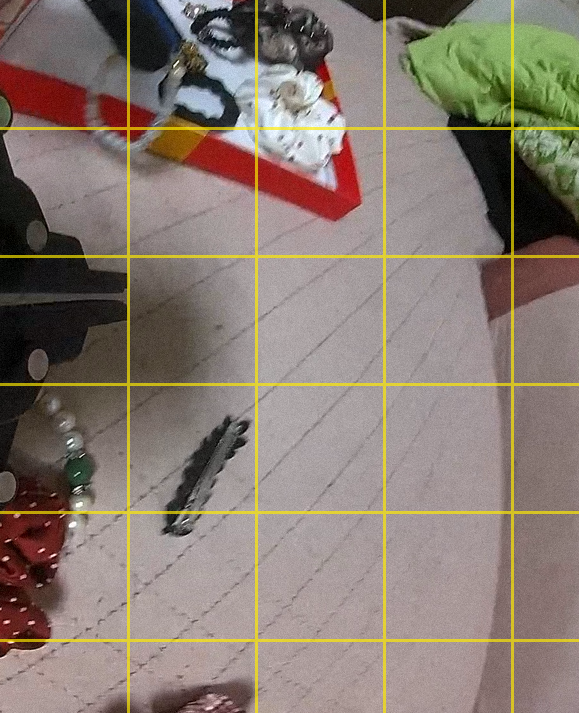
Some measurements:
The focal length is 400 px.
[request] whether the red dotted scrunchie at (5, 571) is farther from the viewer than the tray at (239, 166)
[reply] Nope.
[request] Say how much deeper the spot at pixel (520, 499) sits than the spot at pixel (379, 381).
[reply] Just about 10.6 cm.
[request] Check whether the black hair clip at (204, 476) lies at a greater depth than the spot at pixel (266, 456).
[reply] Nope.
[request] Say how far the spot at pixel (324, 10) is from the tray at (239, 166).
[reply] Close to 50.4 cm.
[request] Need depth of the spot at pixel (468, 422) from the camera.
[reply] 33.9 cm from the camera.
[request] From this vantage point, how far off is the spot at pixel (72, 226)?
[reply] That's 15.7 cm.
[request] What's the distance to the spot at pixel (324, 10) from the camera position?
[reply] Maybe 45.1 cm.
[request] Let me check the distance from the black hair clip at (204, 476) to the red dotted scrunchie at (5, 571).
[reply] ~9.6 cm
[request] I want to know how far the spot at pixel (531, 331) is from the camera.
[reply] The depth is 41.6 cm.
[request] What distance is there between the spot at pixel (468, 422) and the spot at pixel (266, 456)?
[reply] 22.8 cm or so.
